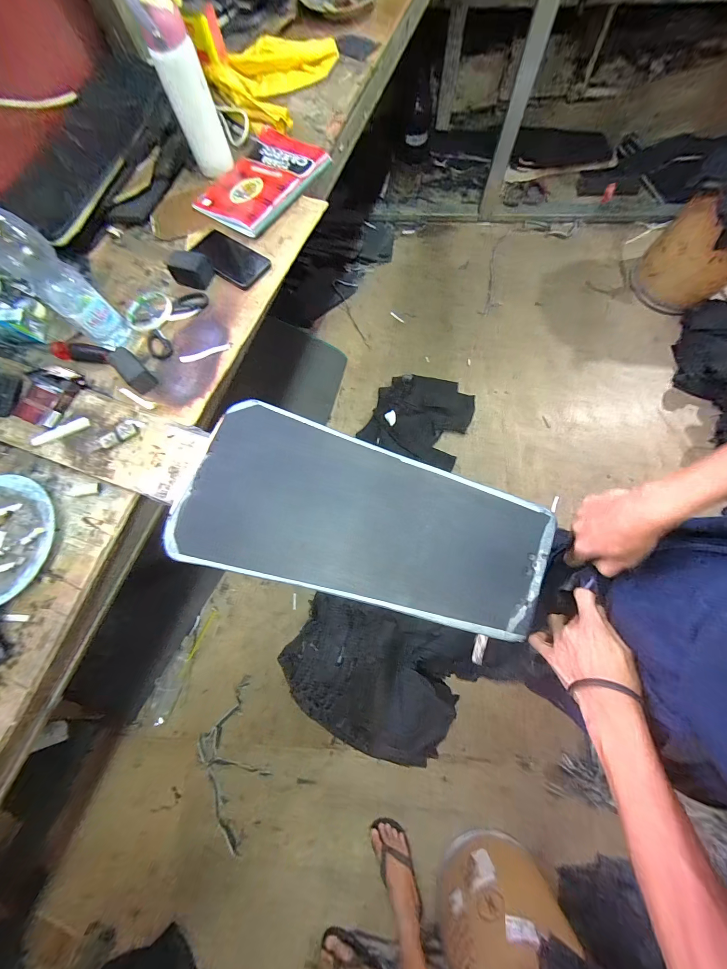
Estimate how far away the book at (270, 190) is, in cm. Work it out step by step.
Opposite edges: (307, 142), (224, 227)
True size ≈ 24.4 cm
Size in pixels = √((307 - 224)² + (227 - 142)²) = 119 px
Focal length ≈ 320 px
Depth = focal length · true size / size in pixels = 320 · 24.4 / 119 = 65.6 cm
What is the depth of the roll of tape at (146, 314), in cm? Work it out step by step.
Opposite edges: (125, 312), (171, 312)
True size ≈ 8.5 cm
Size in pixels = 171 - 125 = 46 px
Depth = focal length · true size / size in pixels = 320 · 8.5 / 46 = 59.1 cm
